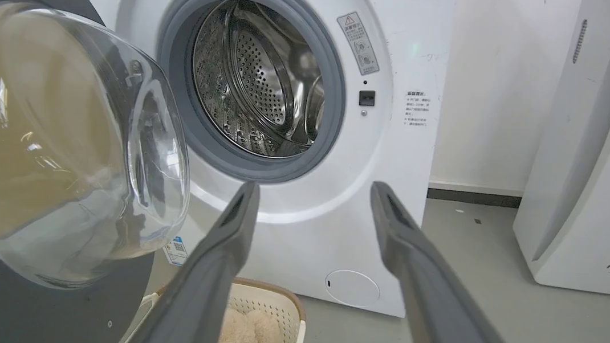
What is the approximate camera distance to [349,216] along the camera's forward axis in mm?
488

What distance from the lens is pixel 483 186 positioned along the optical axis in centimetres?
89.4

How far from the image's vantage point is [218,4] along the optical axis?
0.432 meters

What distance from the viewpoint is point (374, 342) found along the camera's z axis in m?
0.565

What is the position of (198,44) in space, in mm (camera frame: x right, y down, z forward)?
(-198, -237, 522)

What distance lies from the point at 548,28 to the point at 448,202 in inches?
22.13

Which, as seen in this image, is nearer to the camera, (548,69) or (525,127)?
(548,69)

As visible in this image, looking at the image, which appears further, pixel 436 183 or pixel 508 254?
pixel 436 183

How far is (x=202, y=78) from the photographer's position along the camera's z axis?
23.79 inches

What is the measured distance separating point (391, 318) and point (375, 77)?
51.4 centimetres

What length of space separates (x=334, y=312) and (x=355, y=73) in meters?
0.518

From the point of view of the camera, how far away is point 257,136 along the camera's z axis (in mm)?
841

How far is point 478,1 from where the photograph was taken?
68.9 cm

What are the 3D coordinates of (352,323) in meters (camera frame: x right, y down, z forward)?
(0.104, 0.334, 0.604)

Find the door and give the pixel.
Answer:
(60, 143)

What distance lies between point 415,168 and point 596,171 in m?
0.372

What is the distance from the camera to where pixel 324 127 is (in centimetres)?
44.1
